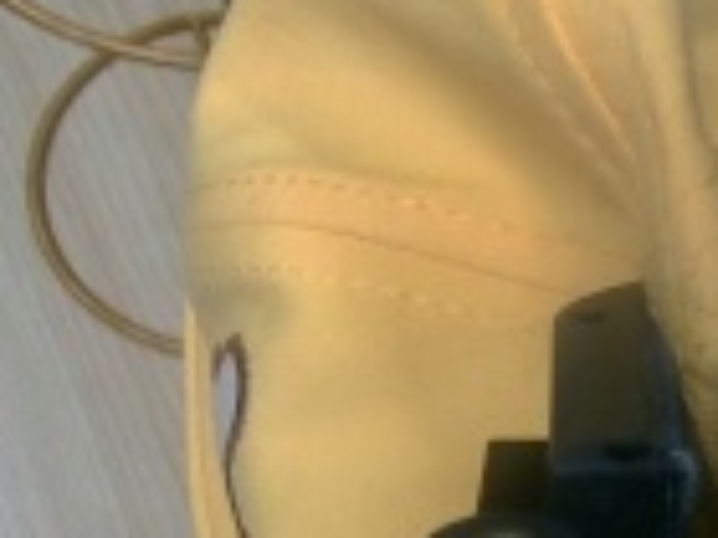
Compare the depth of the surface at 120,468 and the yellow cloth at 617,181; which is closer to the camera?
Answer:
the yellow cloth at 617,181
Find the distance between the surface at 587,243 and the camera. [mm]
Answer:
roughly 127 mm
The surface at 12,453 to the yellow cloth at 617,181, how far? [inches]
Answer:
roughly 13.3 in
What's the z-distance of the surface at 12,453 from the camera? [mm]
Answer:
roughly 414 mm
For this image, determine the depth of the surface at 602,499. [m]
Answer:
roughly 0.076 m
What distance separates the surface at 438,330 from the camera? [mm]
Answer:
roughly 132 mm
